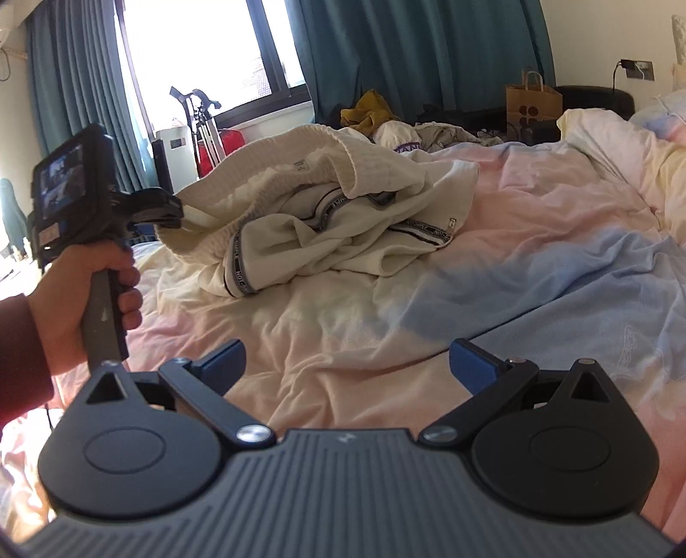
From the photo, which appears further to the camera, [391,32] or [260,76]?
[260,76]

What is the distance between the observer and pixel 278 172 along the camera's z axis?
1.260 ft

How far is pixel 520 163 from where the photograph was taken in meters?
0.449

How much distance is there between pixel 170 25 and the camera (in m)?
1.265

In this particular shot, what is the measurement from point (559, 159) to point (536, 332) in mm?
406

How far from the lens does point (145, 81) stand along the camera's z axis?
4.599 ft

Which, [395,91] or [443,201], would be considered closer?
[443,201]

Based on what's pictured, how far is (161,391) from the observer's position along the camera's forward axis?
76mm

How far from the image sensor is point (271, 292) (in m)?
0.386

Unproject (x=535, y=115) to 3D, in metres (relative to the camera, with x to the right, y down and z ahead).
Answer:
(0.886, -0.724, 1.205)

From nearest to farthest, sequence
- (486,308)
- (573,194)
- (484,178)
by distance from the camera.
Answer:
(486,308)
(573,194)
(484,178)

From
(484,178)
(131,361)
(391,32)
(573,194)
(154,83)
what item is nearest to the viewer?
(131,361)

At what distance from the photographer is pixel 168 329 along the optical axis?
0.349m

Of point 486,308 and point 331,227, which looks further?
point 331,227

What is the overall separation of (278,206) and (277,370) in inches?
8.62

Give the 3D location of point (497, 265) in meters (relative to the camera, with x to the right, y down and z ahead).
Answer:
(0.155, -0.002, 0.307)

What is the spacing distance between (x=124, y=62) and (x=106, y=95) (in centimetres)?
22.8

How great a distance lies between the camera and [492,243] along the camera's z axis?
334mm

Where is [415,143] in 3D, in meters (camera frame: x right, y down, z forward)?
(0.229, -0.428, 1.031)

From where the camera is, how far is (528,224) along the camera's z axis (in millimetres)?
340

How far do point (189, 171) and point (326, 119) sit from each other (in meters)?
0.639

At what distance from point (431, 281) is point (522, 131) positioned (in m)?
0.930

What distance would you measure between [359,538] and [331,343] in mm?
254
